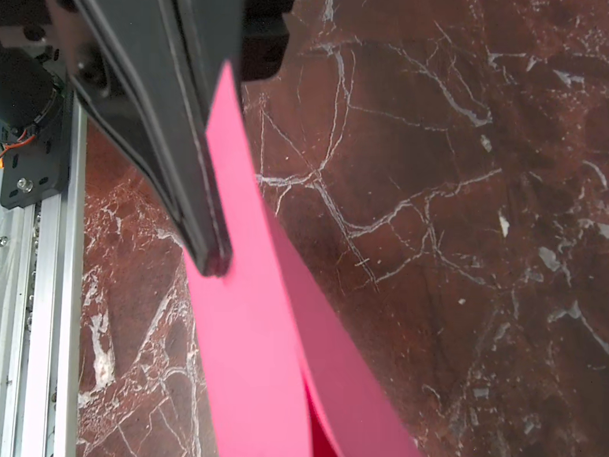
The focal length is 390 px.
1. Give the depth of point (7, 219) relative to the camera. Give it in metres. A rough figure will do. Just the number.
0.34
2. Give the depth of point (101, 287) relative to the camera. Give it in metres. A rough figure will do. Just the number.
0.29
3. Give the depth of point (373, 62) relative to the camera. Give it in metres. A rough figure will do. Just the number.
0.30
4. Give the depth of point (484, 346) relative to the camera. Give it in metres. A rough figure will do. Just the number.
0.21
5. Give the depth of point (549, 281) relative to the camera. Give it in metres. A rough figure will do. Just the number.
0.21
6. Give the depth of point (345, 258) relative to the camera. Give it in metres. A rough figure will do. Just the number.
0.24
